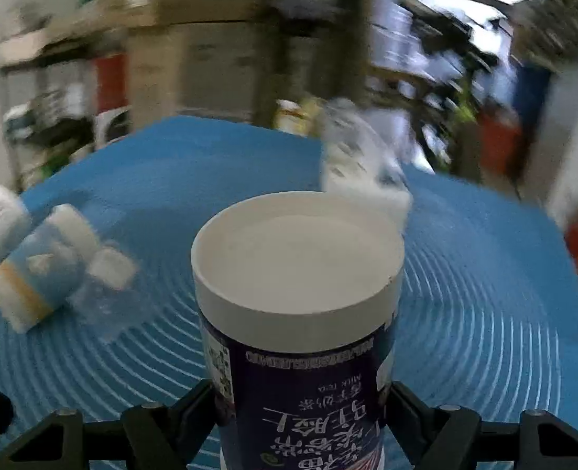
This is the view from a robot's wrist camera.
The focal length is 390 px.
1. The spot at pixel (141, 287) or the spot at pixel (215, 317): which one is farther away from the camera?
the spot at pixel (141, 287)
2. Distance of the spot at pixel (221, 404) relative to the spot at pixel (215, 317)? Roughly is fine.
0.03m
3. Which one is closer to the lens, the spot at pixel (219, 86) or the spot at pixel (181, 263), in this image?
the spot at pixel (181, 263)
4. Determine whether the spot at pixel (522, 404) is positioned at a distance of less than 0.33m from the camera.
yes
5. Depth to the spot at pixel (513, 346), please. Roughly is fine.
0.26m
6. How distant is the spot at pixel (522, 404) from the spot at pixel (181, 263)? Roughly is fine.
0.28m
7. what is distance between the spot at pixel (513, 346) and the spot at pixel (219, 86)
Roughly is fine.
1.09m
8. Guess how far the spot at pixel (221, 404) is from the lens. Roughly is fine.
0.10m
